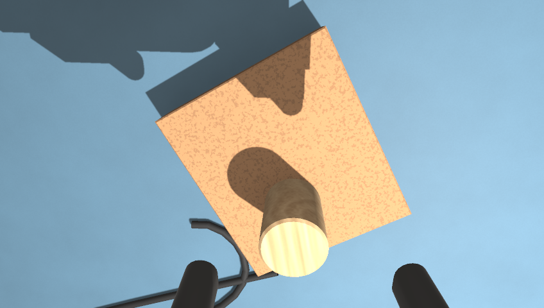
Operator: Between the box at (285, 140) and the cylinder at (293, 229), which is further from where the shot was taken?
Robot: box
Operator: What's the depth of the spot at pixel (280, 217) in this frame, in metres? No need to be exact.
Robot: 0.15
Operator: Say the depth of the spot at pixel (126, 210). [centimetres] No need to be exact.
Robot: 24
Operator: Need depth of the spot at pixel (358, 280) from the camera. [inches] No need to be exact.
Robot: 10
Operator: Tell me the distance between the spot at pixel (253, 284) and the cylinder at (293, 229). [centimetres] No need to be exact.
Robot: 12
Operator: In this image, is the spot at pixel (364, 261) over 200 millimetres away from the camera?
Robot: Yes
